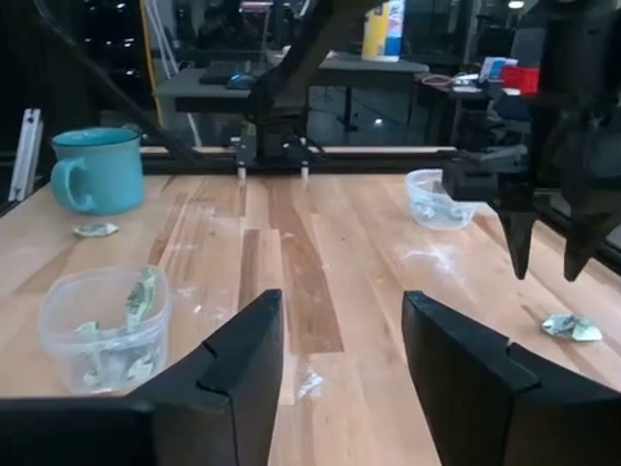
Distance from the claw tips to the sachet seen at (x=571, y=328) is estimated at 0.34 metres.
